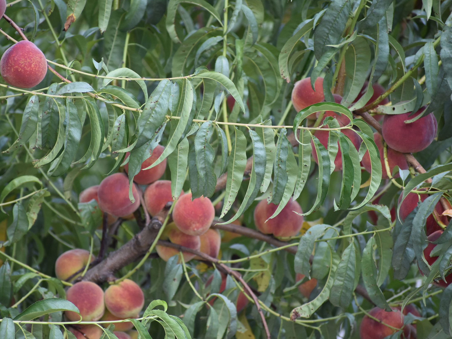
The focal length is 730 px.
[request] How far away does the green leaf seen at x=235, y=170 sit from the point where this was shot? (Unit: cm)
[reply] The estimated depth of the green leaf seen at x=235, y=170 from the camera is 82.4 cm.
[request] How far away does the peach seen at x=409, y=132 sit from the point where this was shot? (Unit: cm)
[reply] The estimated depth of the peach seen at x=409, y=132 from the camera is 99.7 cm.
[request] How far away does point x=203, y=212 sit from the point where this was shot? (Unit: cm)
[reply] The estimated depth of point x=203, y=212 from the camera is 110.2 cm.
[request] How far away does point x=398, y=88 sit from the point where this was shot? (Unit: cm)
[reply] The estimated depth of point x=398, y=88 from the camera is 100.7 cm.
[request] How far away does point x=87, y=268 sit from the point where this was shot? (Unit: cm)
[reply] The estimated depth of point x=87, y=268 from the camera is 118.7 cm.
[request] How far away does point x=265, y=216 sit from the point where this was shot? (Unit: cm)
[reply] The estimated depth of point x=265, y=216 from the camera is 119.5 cm.
